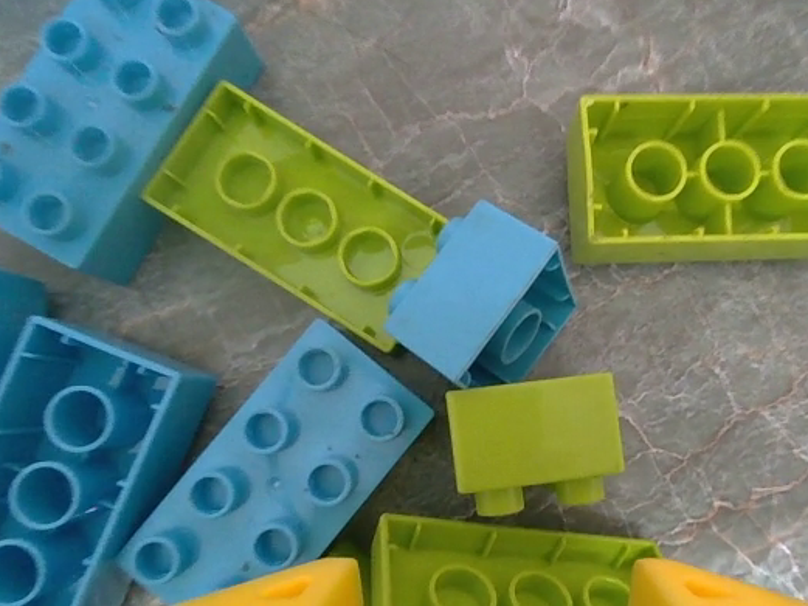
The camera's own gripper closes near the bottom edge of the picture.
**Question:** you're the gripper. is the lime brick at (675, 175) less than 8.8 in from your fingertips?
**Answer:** yes

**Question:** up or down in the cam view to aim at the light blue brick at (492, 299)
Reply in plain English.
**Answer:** In the gripper's camera frame, the direction toward the light blue brick at (492, 299) is up.

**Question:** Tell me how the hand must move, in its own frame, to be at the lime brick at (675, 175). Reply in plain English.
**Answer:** In the end effector's own frame, reaching the lime brick at (675, 175) takes a move of 1.5 in to the right, 2.0 in up and 2.6 in forward.

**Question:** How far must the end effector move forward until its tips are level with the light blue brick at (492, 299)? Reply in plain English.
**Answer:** The forward distance from the fingertips along the gripper's axis to the light blue brick at (492, 299) is 1.5 in.

